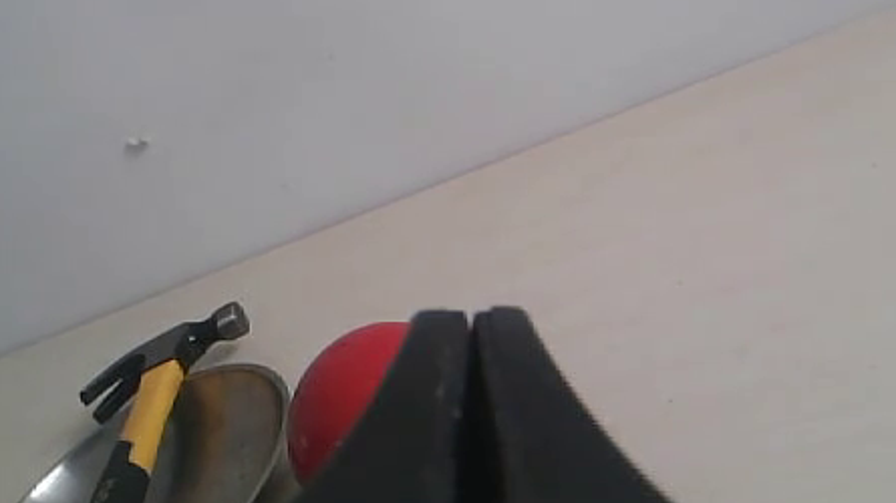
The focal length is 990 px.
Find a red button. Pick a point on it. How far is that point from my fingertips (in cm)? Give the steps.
Where the fingertips would meet: pixel (473, 386), depth: about 12.0 cm
Red button: pixel (345, 397), depth: about 43.5 cm
Forward = object depth - fingertip depth = 43.5 - 12.0 = 31.5 cm
Right of the fingertips: about -5.2 cm
Down from the fingertips: about 9.3 cm
Total distance = sqrt(forward^2 + right^2 + down^2) = sqrt(31.5^2 + (-5.2)^2 + 9.3^2) = 33.3 cm
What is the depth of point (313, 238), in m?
0.78
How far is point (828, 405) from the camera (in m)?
0.39
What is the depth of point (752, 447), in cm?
38.9
